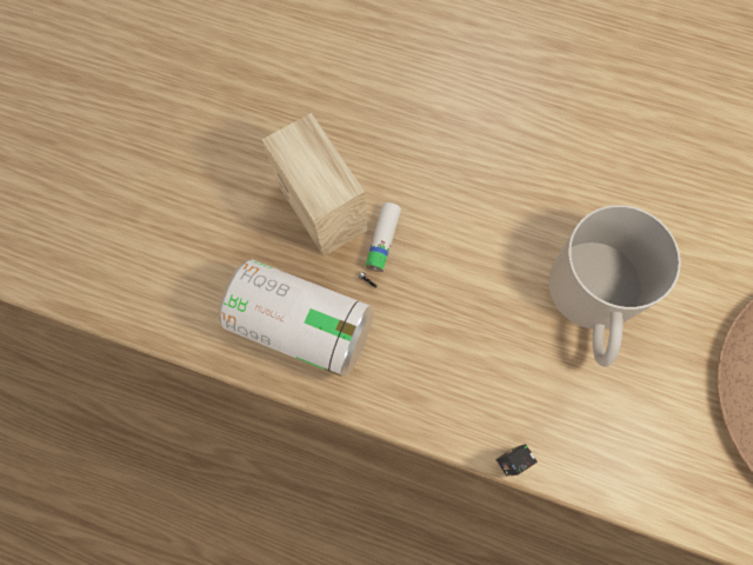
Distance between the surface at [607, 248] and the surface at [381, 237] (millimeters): 215 millimetres
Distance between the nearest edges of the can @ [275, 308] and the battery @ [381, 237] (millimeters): 43 millimetres
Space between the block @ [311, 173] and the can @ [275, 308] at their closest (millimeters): 38 millimetres
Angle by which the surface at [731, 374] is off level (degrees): 19 deg
